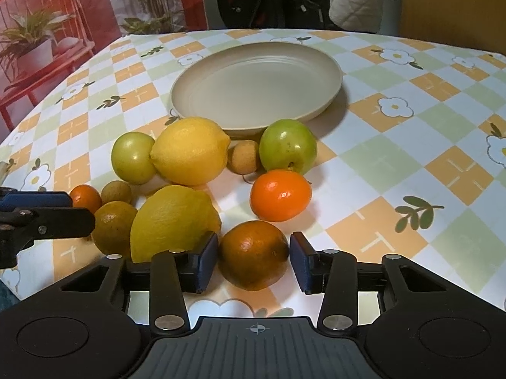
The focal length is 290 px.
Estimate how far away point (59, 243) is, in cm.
22.3
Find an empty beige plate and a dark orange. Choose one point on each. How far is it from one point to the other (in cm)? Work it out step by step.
Empty beige plate: pixel (256, 84), depth ≈ 34.3 cm
Dark orange: pixel (253, 255), depth ≈ 15.0 cm
Offset across the image ≈ 15.4 cm
Depth offset = 34.3 − 15.0 = 19.3 cm
Total distance = √(offset across the image² + depth offset²) = √(15.4² + 19.3²) = 24.7 cm
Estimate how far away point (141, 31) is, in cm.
97.8
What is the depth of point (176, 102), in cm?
30.9
